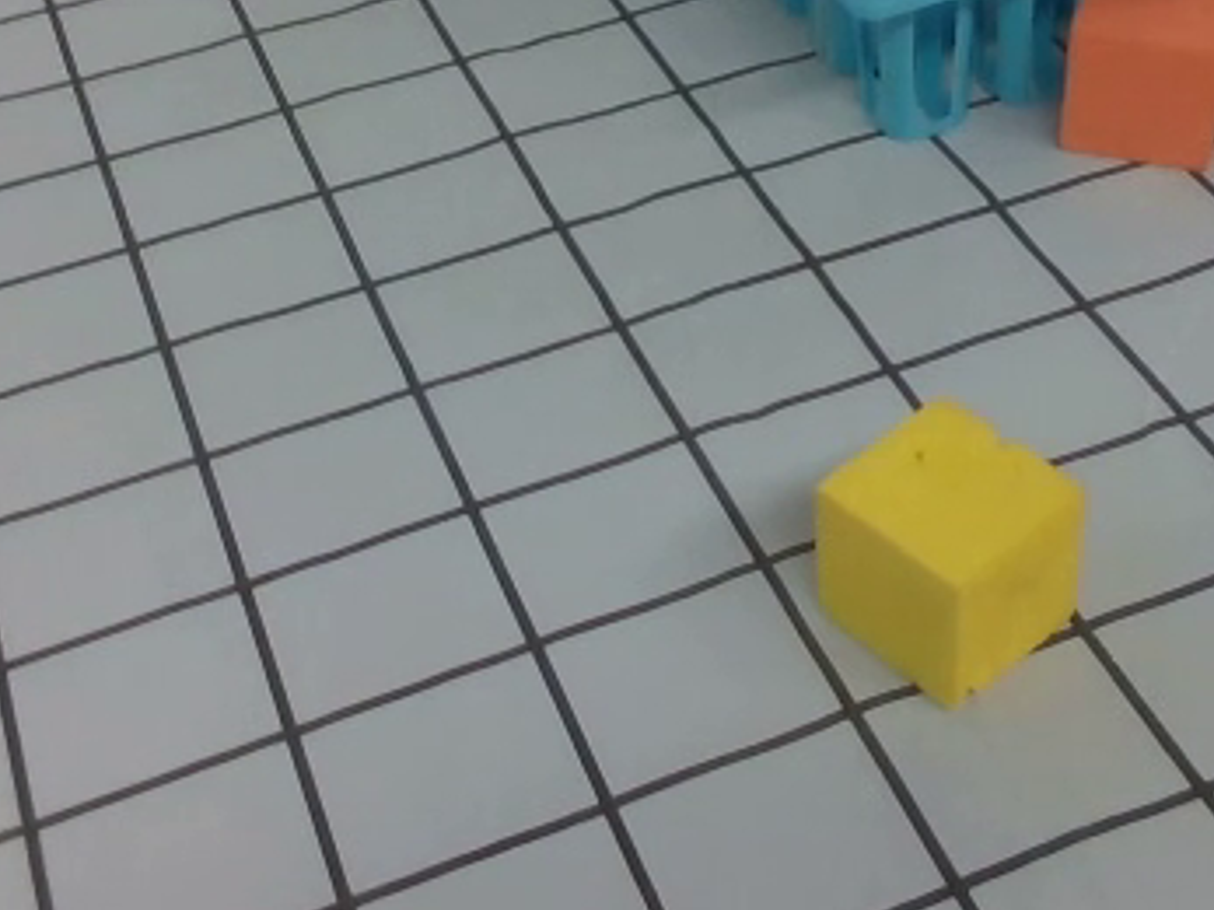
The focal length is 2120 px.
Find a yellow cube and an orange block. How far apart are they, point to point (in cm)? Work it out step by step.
Yellow cube: at (949, 526), depth ≈ 37.7 cm
Orange block: at (1149, 36), depth ≈ 49.6 cm
Offset in the image plane ≈ 11.6 cm
Depth offset = 49.6 − 37.7 = 11.9 cm
Total distance = √(offset in the image plane² + depth offset²) = √(11.6² + 11.9²) = 16.6 cm
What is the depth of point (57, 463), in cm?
45.3
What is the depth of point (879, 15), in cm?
49.1
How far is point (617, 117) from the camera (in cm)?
54.5
